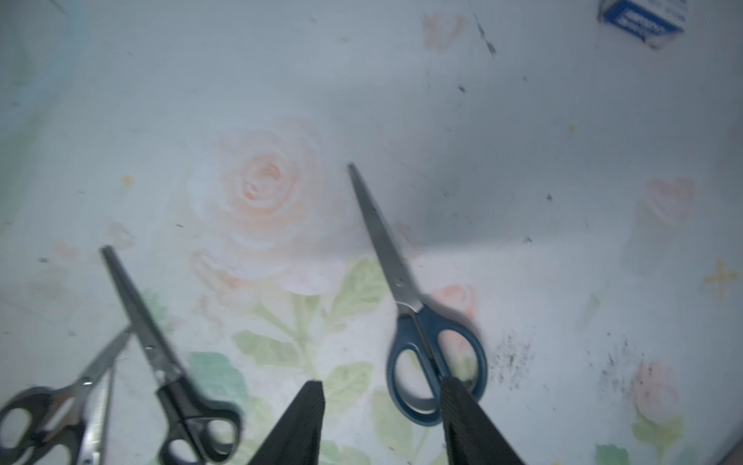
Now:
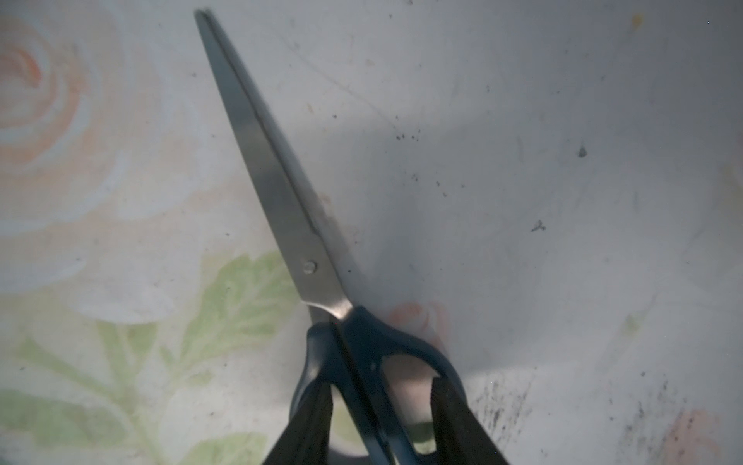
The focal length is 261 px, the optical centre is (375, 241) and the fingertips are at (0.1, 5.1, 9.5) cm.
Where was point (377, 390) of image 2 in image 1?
[436, 350]
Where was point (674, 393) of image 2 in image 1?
[634, 349]
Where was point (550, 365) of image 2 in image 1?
[544, 327]
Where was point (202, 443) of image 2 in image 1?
[338, 367]
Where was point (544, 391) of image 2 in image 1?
[542, 344]
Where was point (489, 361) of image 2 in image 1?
[504, 322]
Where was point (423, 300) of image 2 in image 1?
[462, 283]
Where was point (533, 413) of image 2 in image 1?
[536, 358]
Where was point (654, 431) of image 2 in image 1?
[624, 376]
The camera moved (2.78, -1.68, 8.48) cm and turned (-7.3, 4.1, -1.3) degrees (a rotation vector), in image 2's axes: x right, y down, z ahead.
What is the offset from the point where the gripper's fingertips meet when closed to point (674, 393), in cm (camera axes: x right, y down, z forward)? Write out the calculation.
In image 1: (634, 349)
Lens distortion: small
Without the rotation = (634, 349) rotated by (7.3, -4.1, 1.3) degrees = (588, 311)
Parallax in x = 588 - 674 = -86 px
Pixels from centre = 588 - 375 = 213 px
Depth = (focal length * move right - pixels from centre * move ahead) / parallax = (261 * 2.78 - 213 * 8.48) / (-86) = (725.58 - 1806.24) / (-86) = -1080.66 / (-86) = 12.6 cm
Right of the camera ≈ 14.5 cm
Down from the camera ≈ 6.9 cm
Offset = (right, down, depth) - fingertips = (14.5, 6.9, 12.6) - (0.1, 5.1, 9.5) = (14.4, 1.8, 3.1) cm
Between the fingers? no
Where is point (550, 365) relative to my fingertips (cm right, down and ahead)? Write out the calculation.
In image 1: (544, 327)
Lens distortion: small
Without the rotation = (544, 327) rotated by (7.3, -4.1, 1.3) degrees = (512, 292)
Parallax in y = 292 - 365 = -73 px
Pixels from centre = 292 - 241 = 51 px
Depth = (focal length * move down - pixels from centre * move ahead) / parallax = (261 * (-1.68) - 51 * 8.48) / (-73) = (-438.48 - 432.48) / (-73) = -870.96 / (-73) = 11.9 cm
Right of the camera ≈ 8.0 cm
Down from the camera ≈ 5.3 cm
Offset = (right, down, depth) - fingertips = (8.0, 5.3, 11.9) - (0.1, 5.1, 9.5) = (7.9, 0.2, 2.4) cm
Between the fingers? no
